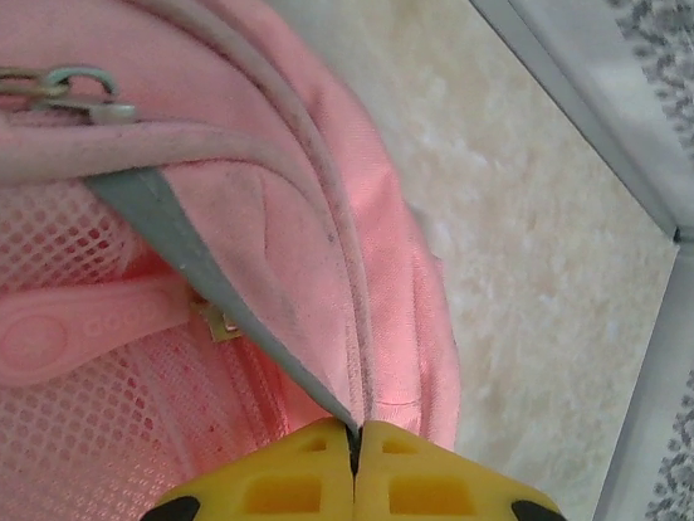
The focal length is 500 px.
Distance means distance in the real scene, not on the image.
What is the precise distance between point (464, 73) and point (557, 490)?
1.435 feet

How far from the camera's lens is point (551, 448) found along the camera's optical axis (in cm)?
47.3

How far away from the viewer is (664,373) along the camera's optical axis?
0.654 metres

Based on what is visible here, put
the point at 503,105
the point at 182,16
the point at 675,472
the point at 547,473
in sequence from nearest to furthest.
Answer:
the point at 182,16 → the point at 503,105 → the point at 547,473 → the point at 675,472

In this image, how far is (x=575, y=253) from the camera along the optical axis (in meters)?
0.420

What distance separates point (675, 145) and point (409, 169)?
1.073ft

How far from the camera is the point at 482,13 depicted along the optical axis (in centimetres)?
28.7

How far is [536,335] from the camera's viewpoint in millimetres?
403

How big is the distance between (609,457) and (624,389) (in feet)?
0.291

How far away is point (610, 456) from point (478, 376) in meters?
0.367

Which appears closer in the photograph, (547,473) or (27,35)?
(27,35)

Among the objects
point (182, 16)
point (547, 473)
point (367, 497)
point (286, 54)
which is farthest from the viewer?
point (547, 473)

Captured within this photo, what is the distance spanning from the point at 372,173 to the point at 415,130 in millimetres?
93

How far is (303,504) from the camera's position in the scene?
2.87 inches

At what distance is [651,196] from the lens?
532 millimetres

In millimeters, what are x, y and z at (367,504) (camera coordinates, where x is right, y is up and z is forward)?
(3, -31, 63)

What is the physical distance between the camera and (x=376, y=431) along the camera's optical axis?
3.33 inches

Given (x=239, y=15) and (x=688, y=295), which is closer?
(x=239, y=15)

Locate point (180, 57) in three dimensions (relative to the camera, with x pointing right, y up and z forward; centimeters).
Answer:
(-4.7, 5.8, 14.1)

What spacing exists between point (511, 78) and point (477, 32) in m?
0.045

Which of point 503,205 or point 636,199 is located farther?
point 636,199

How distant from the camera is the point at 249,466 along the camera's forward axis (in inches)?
2.86

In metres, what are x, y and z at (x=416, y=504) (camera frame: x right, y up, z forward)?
(0.010, -0.036, 0.072)
